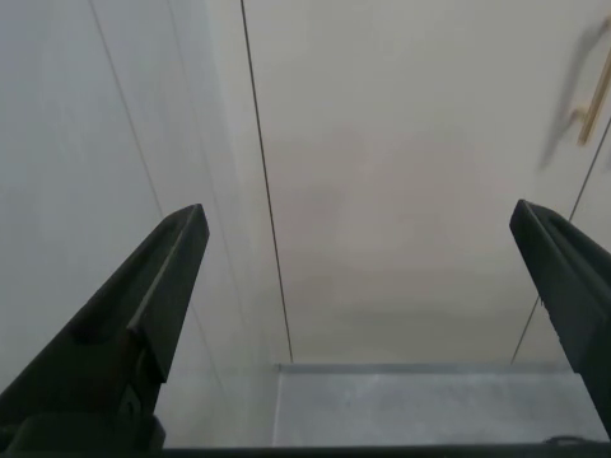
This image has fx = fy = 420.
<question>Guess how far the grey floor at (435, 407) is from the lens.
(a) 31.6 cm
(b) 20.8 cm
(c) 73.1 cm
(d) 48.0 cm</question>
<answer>c</answer>
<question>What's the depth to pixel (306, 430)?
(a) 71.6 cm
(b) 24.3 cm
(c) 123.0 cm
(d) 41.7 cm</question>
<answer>a</answer>
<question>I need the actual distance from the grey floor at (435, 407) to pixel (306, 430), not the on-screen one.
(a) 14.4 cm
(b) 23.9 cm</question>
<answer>b</answer>
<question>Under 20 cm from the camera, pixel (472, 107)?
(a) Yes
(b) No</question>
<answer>b</answer>
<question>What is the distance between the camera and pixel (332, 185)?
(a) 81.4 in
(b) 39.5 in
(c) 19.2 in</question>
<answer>c</answer>
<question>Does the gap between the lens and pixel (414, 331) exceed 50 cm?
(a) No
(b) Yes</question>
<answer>b</answer>
